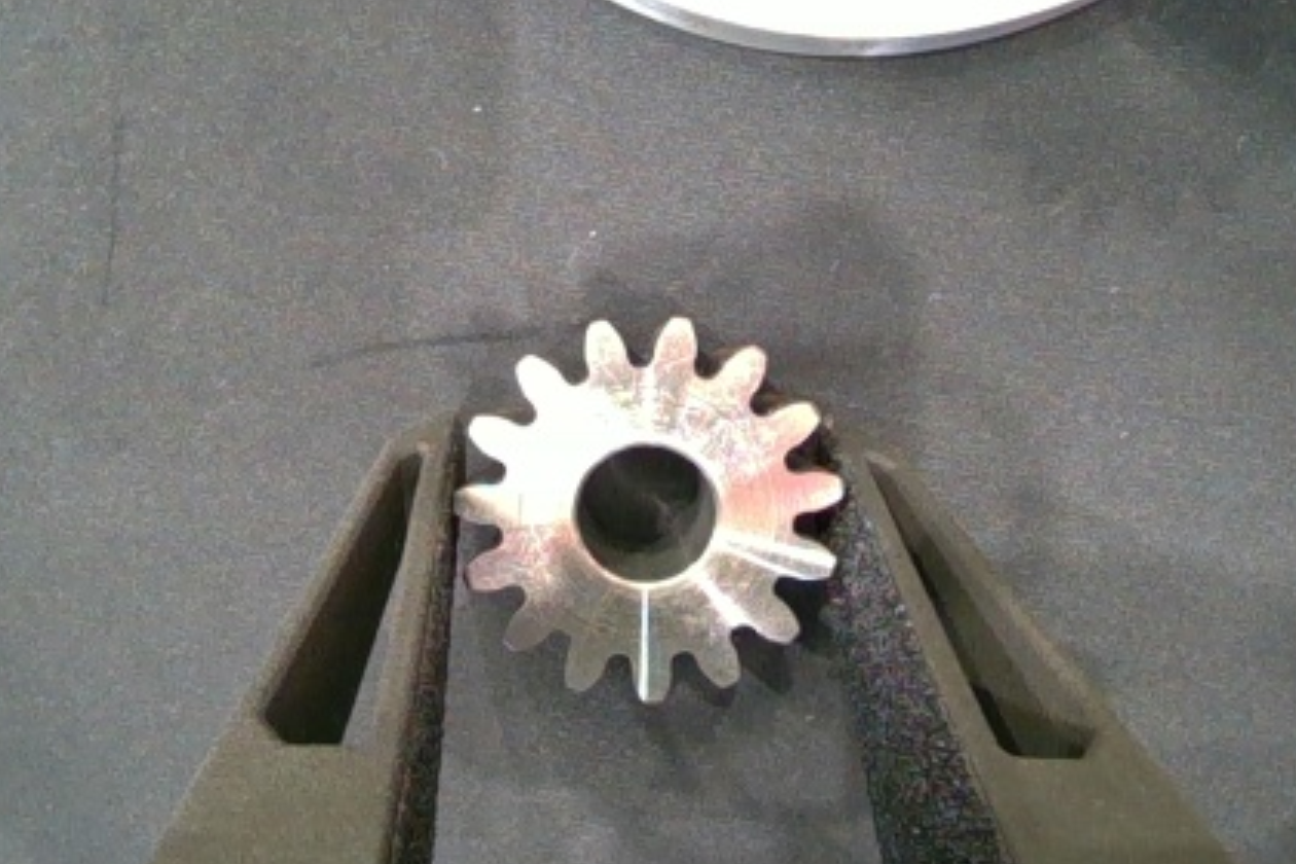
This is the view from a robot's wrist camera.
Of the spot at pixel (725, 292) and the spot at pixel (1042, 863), the spot at pixel (1042, 863) is higher.
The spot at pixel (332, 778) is 65 mm above the work surface.
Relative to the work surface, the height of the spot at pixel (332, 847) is 70 mm.
